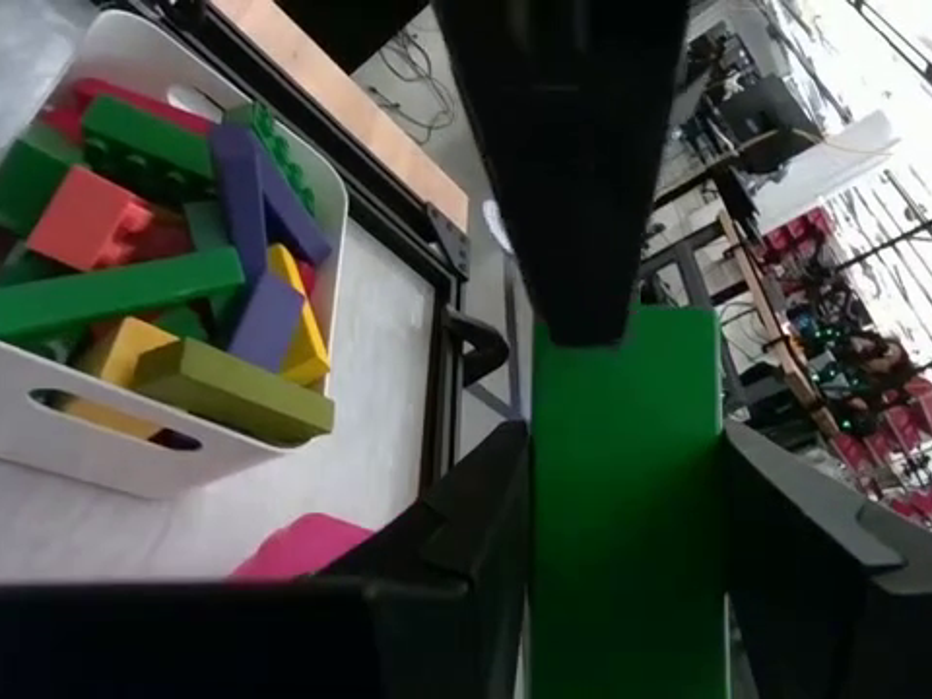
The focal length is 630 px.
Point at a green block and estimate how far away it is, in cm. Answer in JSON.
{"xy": [628, 585], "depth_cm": 9.5}
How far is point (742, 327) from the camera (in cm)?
359.7
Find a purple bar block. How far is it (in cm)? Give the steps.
Pixel: (268, 321)
Edge pixels: (244, 311), (292, 332)
Span in pixels = √((292 − 244)² + (332 − 311)²) = 52 px
Actual span ≈ 2.2 cm
Depth = focal length × actual span ÷ span in pixels = 630 × 2.2 ÷ 52 = 26.7 cm
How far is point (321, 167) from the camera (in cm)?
36.8
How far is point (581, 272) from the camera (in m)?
0.089
